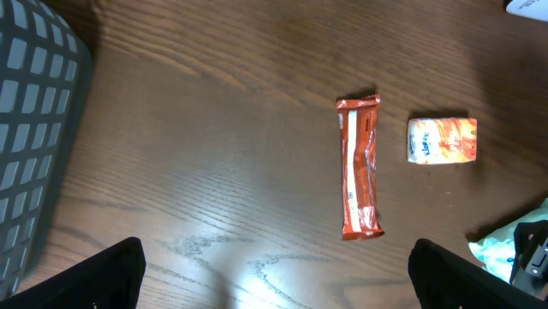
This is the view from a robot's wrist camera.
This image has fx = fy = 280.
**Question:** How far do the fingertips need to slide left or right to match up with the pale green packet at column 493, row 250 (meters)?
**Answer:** Approximately 0.288 m right.

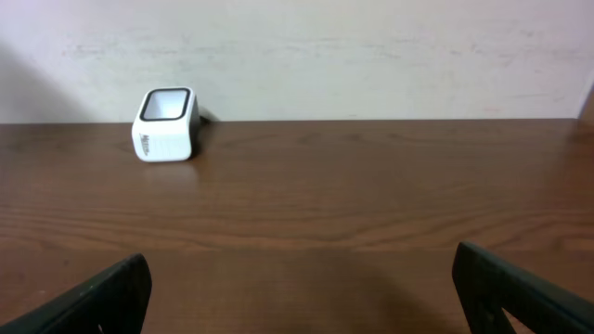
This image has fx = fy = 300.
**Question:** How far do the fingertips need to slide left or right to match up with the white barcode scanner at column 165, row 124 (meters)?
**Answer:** Approximately 0.198 m left.

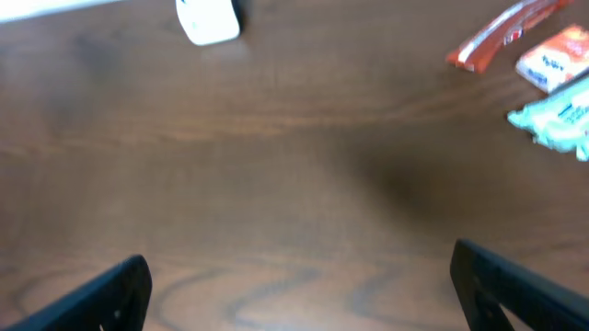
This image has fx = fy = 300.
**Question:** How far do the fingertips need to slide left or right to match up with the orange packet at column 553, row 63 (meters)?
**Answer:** Approximately 0.295 m right.

